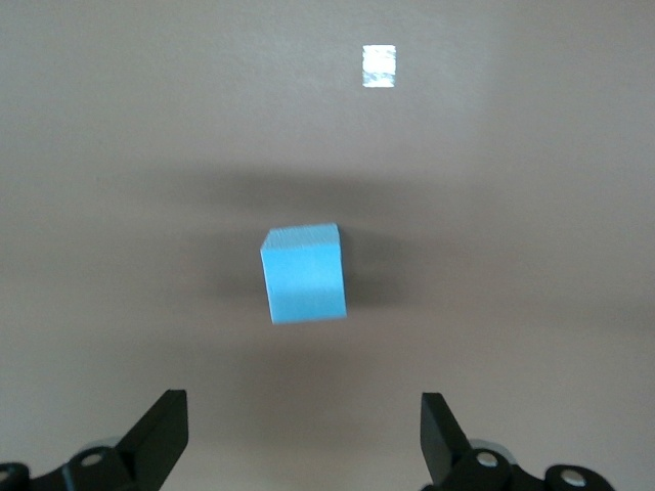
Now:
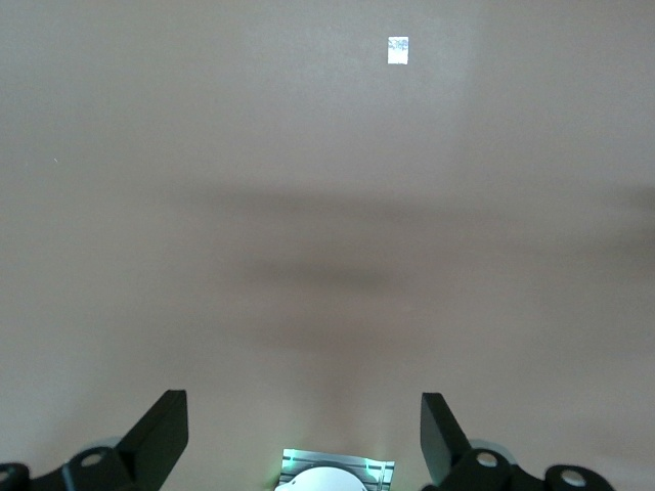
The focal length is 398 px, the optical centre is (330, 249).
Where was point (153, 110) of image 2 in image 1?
[6, 165]
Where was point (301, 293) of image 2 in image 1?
[246, 411]
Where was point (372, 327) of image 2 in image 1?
[346, 452]
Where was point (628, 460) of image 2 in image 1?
out of view
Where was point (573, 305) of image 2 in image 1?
[618, 419]
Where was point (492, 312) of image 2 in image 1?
[509, 430]
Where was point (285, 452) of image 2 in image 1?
out of view
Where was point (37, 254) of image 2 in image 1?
out of view
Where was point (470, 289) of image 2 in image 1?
[479, 403]
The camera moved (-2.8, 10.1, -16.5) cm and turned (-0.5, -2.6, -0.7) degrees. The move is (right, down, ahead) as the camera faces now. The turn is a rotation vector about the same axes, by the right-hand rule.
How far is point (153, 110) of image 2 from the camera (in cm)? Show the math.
In image 1: (6, 165)
Lens distortion: small
Corrected for the turn = (6, 165) rotated by (0.5, 2.6, 0.7) degrees = (35, 161)
Disparity in x = 35 - 153 = -118 px
Pixels from centre = 35 - 330 = -295 px
Depth = (focal length * move right - pixels from centre * move ahead) / disparity = (398 * (-2.8) - (-295) * (-16.5)) / (-118) = (-1114.4 - 4867.5) / (-118) = -5981.9 / (-118) = 50.7 cm
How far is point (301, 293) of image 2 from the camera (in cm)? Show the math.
In image 1: (246, 411)
Lens distortion: small
Corrected for the turn = (246, 411) rotated by (0.5, 2.6, 0.7) degrees = (263, 405)
Disparity in y = 405 - 293 = 112 px
Pixels from centre = 405 - 249 = 156 px
Depth = (focal length * move down - pixels from centre * move ahead) / disparity = (398 * 10.1 - 156 * (-16.5)) / 112 = (4019.8 - (-2574)) / 112 = 6593.8 / 112 = 58.9 cm
